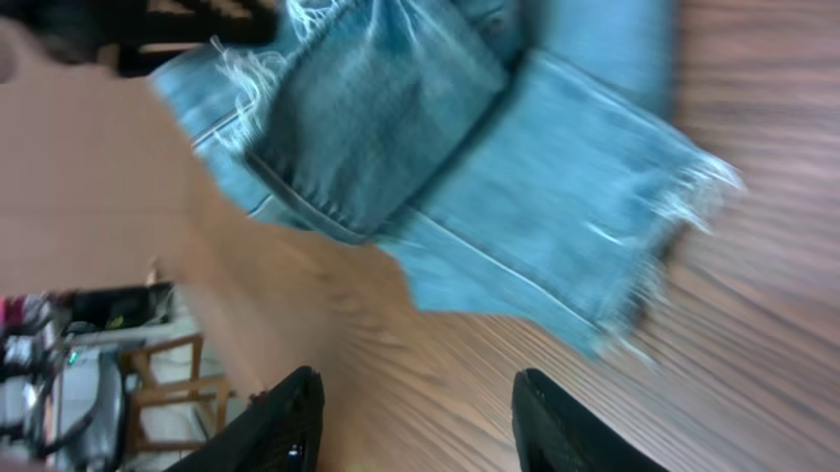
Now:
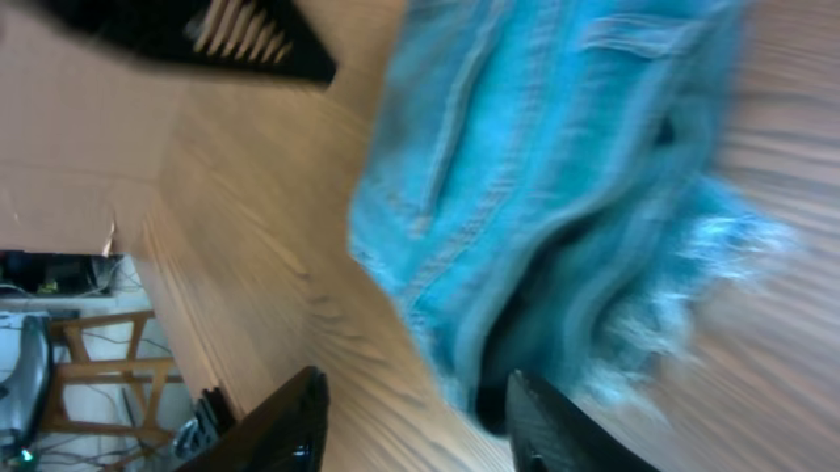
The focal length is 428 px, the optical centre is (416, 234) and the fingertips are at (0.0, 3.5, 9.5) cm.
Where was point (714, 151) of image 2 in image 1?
[668, 91]
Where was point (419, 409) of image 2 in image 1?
[439, 387]
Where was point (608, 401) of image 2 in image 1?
[600, 351]
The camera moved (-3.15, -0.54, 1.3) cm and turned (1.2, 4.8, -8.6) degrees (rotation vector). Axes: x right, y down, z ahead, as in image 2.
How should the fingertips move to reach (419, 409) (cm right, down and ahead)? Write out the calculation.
In image 1: (439, 387)
Lens distortion: small
With the camera's turn undone = (439, 387) rotated by (-1.2, -4.8, 8.6) degrees = (379, 396)
Parallax in x = 379 - 419 = -40 px
Pixels from centre = 379 - 416 = -37 px
Depth = (focal length * move right - pixels from centre * move ahead) / parallax = (428 * (-3.15) - (-37) * 1.3) / (-40) = (-1348.2 - (-48.1)) / (-40) = -1300.1 / (-40) = 32.5 cm
Right of the camera = (x - centre x) * depth / focal length = (419 - 416) * 32.5 / 428 = 0.2 cm
Down from the camera = (y - centre y) * depth / focal length = (409 - 234) * 32.5 / 428 = 13.3 cm
Offset = (right, down, depth) - fingertips = (0.2, 13.3, 32.5) - (0.0, 3.5, 9.5) = (0.2, 9.8, 23.0) cm
Between the fingers? no
